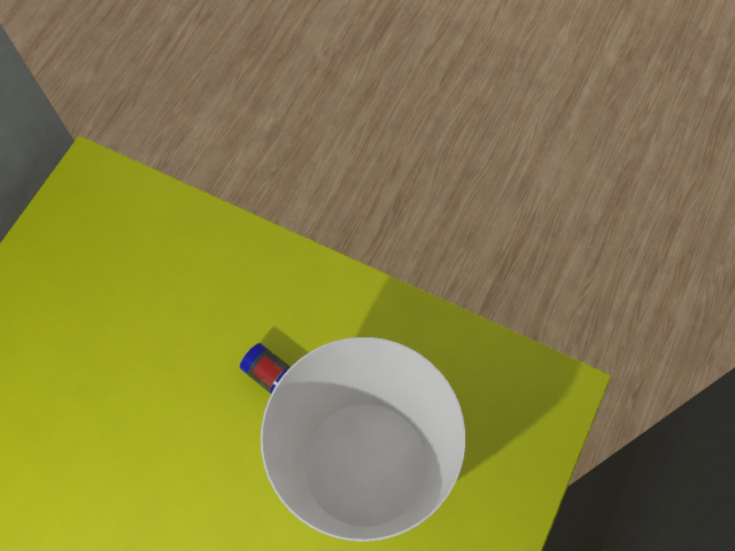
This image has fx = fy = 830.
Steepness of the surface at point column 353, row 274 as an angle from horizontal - 0°
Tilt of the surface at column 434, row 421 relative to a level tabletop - 79°
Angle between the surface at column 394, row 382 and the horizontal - 79°
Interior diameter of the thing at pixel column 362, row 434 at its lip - 22 centimeters
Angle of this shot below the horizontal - 67°
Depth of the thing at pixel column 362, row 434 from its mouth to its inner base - 19 centimeters
